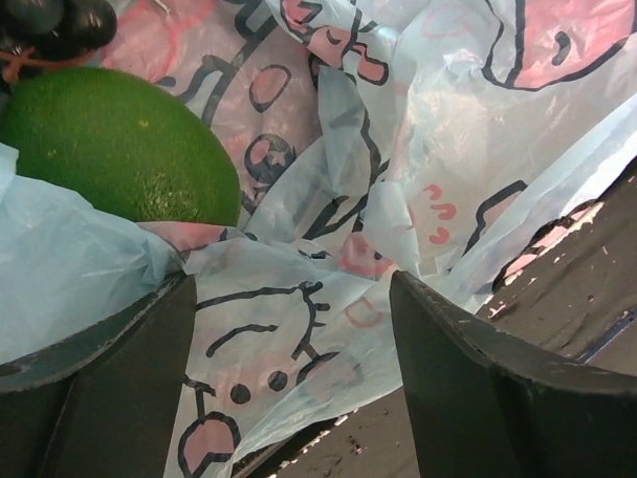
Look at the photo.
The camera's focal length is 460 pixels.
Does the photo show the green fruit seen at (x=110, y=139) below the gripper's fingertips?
No.
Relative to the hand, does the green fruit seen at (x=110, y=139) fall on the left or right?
left
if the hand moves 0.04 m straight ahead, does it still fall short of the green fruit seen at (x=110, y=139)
No.
